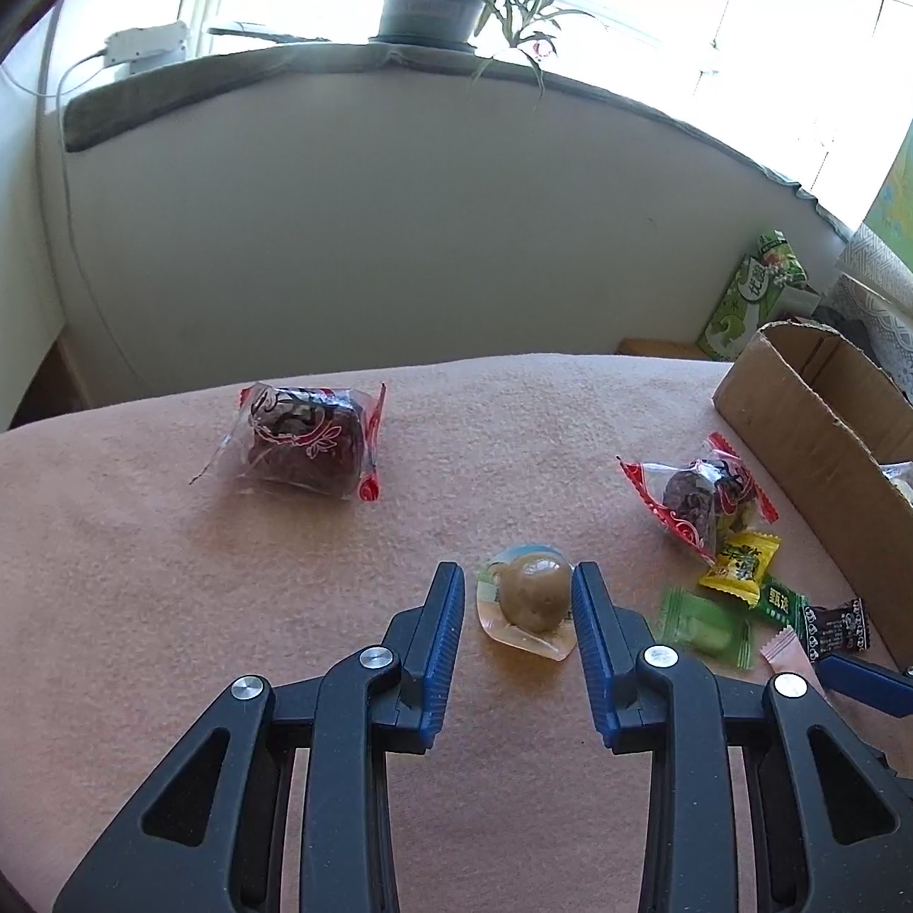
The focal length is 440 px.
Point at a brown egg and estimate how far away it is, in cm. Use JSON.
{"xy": [535, 581], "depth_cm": 14.0}
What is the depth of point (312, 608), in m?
0.126
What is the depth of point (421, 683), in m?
0.074
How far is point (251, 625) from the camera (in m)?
0.115
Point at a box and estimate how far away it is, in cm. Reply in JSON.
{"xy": [819, 416], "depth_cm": 18.5}
